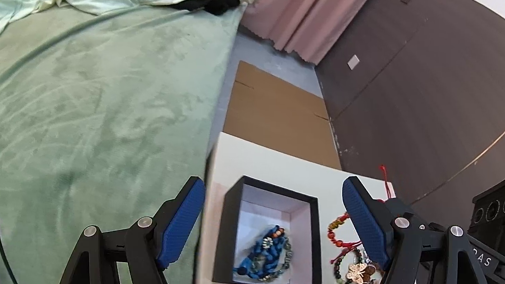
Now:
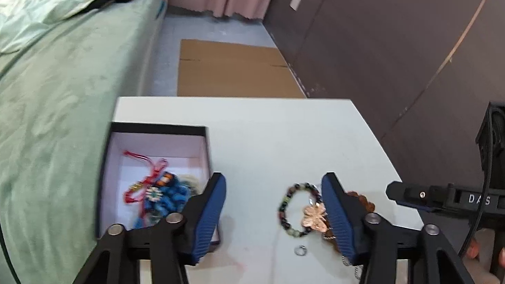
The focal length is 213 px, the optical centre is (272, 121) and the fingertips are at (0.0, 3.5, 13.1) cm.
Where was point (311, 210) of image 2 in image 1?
[354, 267]
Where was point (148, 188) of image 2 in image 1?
[265, 237]
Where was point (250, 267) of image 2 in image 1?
out of view
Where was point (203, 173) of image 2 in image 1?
[303, 231]
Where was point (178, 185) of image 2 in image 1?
[281, 237]
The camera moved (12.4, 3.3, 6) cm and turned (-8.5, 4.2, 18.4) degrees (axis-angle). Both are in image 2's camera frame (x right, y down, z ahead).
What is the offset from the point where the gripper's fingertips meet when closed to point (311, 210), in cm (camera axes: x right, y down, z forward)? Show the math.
In image 1: (354, 267)
Lens distortion: too large to triangulate
Estimated depth ≈ 24.0 cm
Right of the camera ≈ 4.7 cm
Down from the camera ≈ 10.8 cm
Offset = (right, down, depth) − fingertips = (4.7, 10.8, 24.0) − (0.0, 3.5, 13.1) = (4.7, 7.3, 10.9) cm
Would closing now pinch that exact spot? no
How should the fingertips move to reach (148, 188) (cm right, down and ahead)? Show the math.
In image 1: (265, 237)
Lens distortion: too large to triangulate
Estimated depth ≈ 16.5 cm
Right of the camera ≈ -11.4 cm
Down from the camera ≈ 6.1 cm
Offset = (right, down, depth) − fingertips = (-11.4, 6.1, 16.5) − (0.0, 3.5, 13.1) = (-11.4, 2.6, 3.4) cm
Would closing now pinch that exact spot? no
